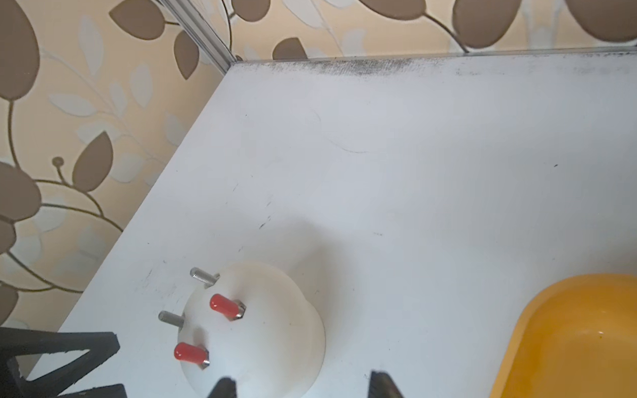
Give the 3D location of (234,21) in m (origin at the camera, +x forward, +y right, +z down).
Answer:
(0.621, -0.157, -0.305)

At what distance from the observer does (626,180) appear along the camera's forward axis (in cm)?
28.5

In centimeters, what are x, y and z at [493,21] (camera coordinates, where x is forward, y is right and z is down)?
(39.8, 19.3, -18.5)

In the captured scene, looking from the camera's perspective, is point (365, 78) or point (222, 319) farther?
point (365, 78)

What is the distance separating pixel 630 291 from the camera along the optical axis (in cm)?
21.0

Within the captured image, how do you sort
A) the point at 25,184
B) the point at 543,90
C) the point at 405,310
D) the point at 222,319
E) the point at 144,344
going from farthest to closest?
the point at 25,184
the point at 144,344
the point at 543,90
the point at 405,310
the point at 222,319

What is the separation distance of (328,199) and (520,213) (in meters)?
0.197

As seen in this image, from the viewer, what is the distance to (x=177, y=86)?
27.87 inches

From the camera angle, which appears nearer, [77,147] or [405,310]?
[405,310]

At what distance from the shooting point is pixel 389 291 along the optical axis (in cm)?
33.0

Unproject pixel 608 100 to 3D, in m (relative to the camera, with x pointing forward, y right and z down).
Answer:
(0.322, 0.255, -0.081)

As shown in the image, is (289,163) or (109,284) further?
(109,284)

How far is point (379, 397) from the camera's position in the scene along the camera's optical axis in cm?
7.5

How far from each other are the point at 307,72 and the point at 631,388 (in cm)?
50.7

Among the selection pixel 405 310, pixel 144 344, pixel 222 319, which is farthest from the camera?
pixel 144 344

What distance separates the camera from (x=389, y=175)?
39.4 centimetres

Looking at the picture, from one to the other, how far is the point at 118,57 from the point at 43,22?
0.117 m

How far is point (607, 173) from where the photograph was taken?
0.963 ft

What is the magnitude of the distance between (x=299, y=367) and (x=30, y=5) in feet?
2.083

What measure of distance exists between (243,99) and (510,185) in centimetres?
46.4

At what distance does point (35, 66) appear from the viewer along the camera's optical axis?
1.709 ft

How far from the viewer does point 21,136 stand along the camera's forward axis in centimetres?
52.7

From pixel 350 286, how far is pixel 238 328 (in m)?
0.134
